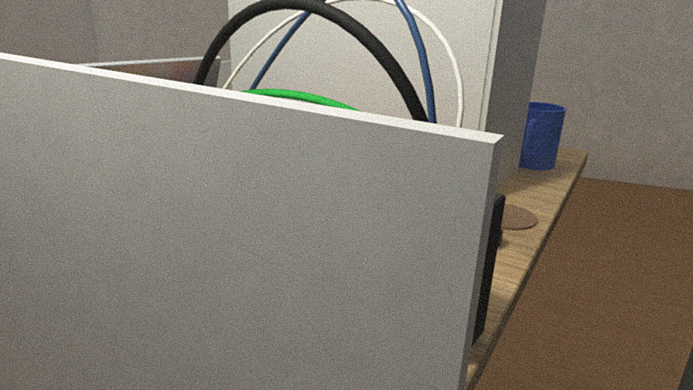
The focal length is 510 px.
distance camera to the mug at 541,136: 894 mm
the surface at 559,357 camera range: 1839 mm
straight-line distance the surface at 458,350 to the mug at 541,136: 674 mm
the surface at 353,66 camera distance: 801 mm
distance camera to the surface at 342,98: 832 mm
